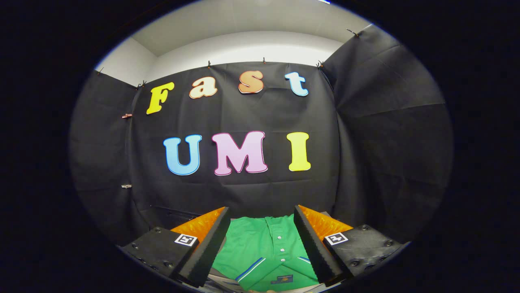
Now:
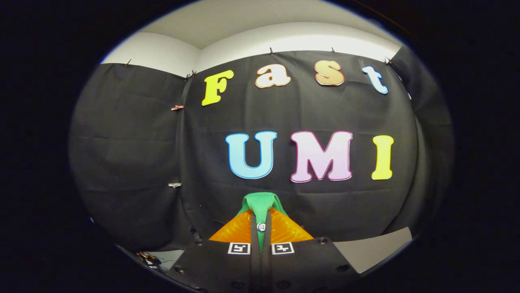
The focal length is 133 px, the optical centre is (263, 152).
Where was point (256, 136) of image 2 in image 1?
[186, 139]
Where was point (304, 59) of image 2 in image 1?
[232, 71]
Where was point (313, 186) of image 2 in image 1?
[235, 179]
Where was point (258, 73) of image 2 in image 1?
[193, 85]
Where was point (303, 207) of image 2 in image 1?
[229, 198]
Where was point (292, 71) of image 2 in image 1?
[220, 82]
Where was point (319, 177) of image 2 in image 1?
[238, 170]
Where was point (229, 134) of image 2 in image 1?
[166, 138]
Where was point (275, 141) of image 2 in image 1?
[201, 142]
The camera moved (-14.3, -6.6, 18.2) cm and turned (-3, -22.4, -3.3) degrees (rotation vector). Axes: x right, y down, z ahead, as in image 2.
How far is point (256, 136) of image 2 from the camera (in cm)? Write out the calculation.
In image 1: (186, 139)
Lens distortion: too large to triangulate
Estimated depth ≈ 78.2 cm
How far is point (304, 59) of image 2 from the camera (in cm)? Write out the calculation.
In image 1: (232, 71)
Lens distortion: too large to triangulate
Estimated depth ≈ 69.5 cm
